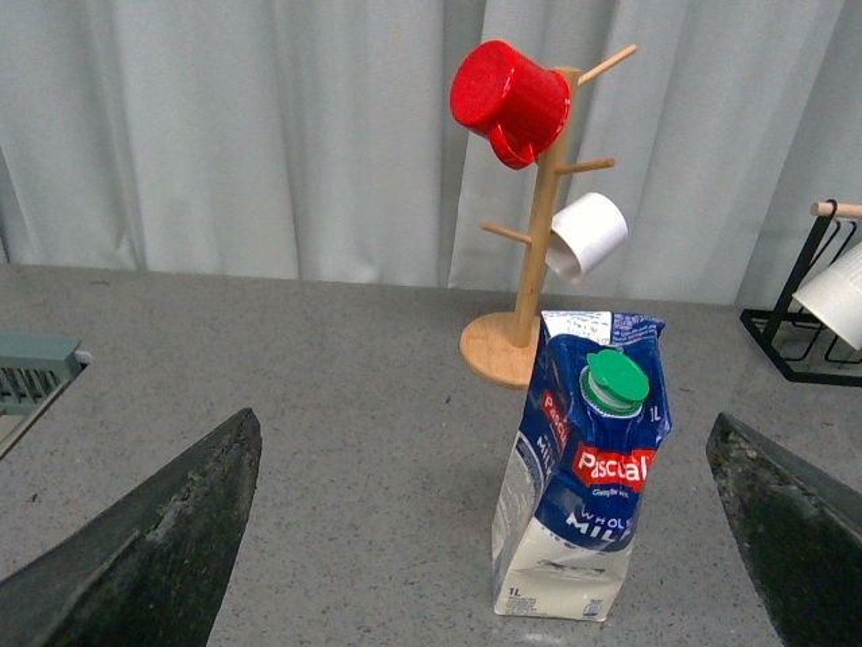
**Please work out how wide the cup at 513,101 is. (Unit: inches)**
About 3.5 in.

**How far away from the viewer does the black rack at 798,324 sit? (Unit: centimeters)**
About 67.4 cm.

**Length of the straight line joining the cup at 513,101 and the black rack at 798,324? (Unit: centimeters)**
About 51.9 cm.

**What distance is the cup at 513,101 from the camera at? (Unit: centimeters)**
About 38.8 cm.

